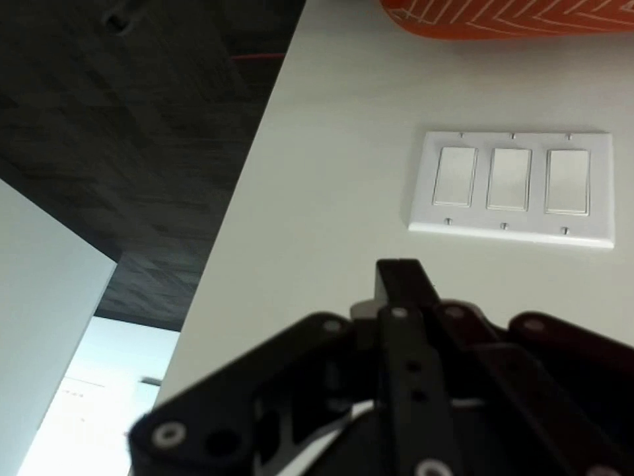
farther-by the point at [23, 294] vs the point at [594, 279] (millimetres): 3219
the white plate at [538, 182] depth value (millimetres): 424
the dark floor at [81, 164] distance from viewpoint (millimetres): 2992
